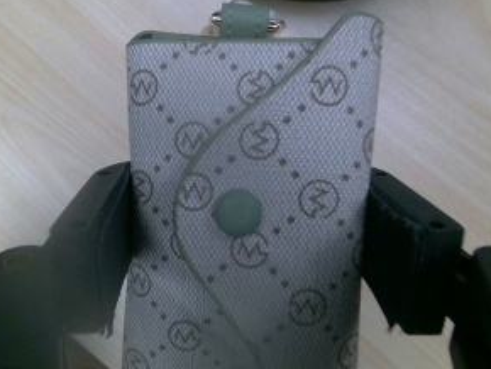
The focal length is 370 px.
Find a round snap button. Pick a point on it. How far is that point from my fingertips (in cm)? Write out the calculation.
Where the fingertips would meet: at (233, 187), depth ≈ 11.2 cm
Round snap button: at (237, 212), depth ≈ 7.7 cm
Forward = object depth - fingertip depth = 7.7 - 11.2 = -3.5 cm
Right of the fingertips ≈ -0.2 cm
Down from the fingertips ≈ 0.3 cm
Total distance = √(forward² + right² + down²) = √((-3.5)² + (-0.2)² + 0.3²) = 3.5 cm
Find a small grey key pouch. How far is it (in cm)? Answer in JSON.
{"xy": [251, 173], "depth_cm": 7.6}
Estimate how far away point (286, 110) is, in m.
0.073
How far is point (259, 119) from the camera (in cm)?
7.4
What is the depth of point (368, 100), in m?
0.074
